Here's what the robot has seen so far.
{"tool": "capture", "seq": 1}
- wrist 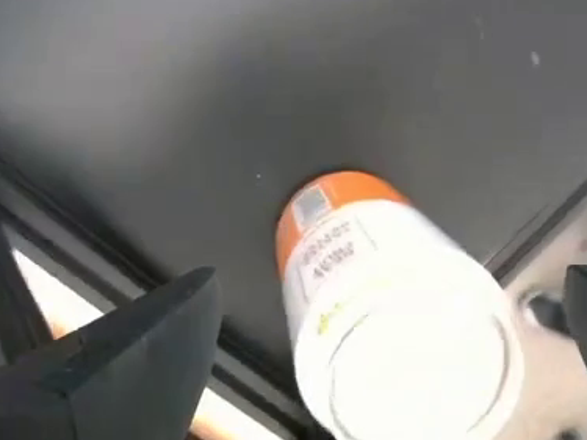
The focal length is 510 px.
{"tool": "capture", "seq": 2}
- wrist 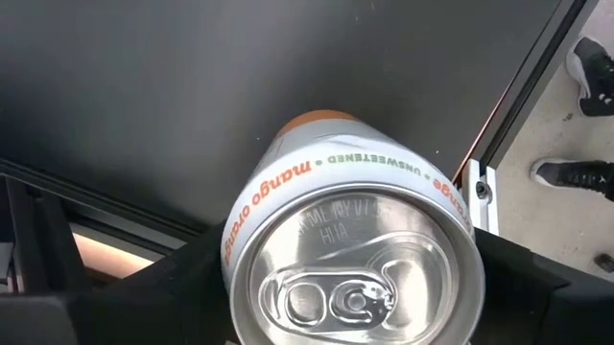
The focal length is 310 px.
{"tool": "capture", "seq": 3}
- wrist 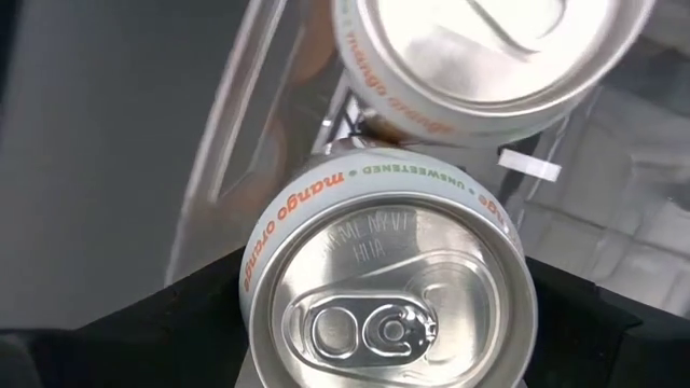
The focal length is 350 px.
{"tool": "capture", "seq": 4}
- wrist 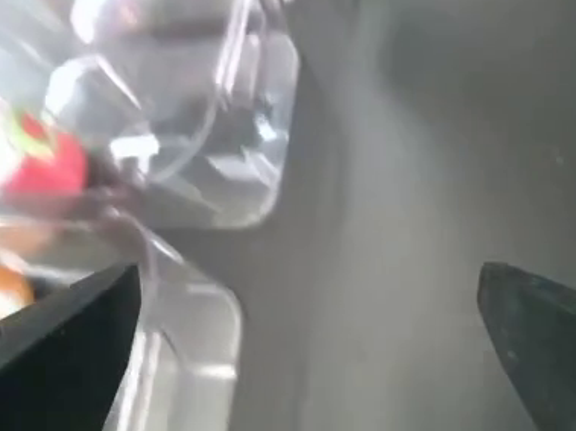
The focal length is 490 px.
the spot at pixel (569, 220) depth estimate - 24.4 cm
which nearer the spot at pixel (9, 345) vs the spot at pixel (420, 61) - the spot at pixel (9, 345)
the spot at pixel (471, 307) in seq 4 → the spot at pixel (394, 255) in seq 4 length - 4.6 cm
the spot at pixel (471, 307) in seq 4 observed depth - 24.7 cm
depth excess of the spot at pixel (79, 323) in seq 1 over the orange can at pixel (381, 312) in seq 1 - 10.7 cm
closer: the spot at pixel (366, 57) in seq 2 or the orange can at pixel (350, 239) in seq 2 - the orange can at pixel (350, 239) in seq 2
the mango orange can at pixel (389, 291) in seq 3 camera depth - 7.0 cm
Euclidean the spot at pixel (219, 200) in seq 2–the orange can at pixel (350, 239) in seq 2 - 14.3 cm
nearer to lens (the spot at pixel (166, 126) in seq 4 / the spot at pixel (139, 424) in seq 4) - the spot at pixel (139, 424) in seq 4
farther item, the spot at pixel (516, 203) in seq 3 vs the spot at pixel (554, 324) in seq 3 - the spot at pixel (516, 203) in seq 3
